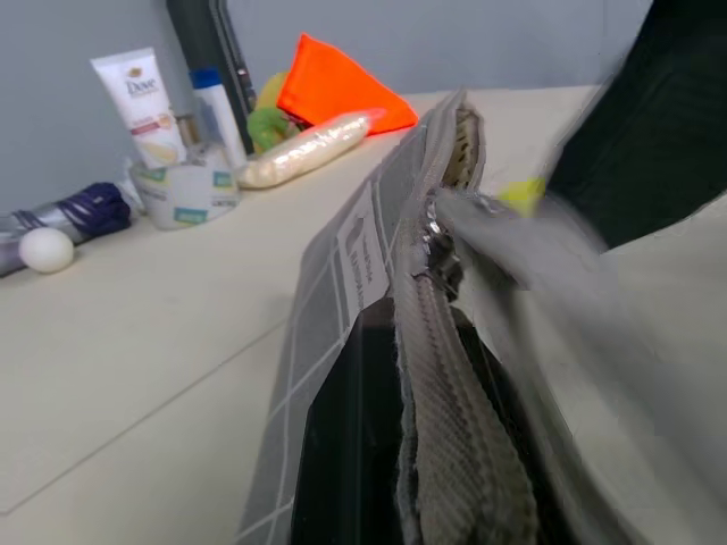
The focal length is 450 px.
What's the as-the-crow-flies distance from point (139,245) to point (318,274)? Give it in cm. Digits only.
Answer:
32.2
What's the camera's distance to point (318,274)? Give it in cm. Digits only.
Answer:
16.9
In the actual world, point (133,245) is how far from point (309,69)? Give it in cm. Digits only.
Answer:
33.5
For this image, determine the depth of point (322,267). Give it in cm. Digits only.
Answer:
16.9
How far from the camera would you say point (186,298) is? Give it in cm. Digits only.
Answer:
30.9
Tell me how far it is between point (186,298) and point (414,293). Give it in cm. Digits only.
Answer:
26.8
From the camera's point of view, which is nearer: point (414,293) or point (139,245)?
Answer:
point (414,293)
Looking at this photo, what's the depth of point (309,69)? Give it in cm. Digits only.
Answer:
59.9
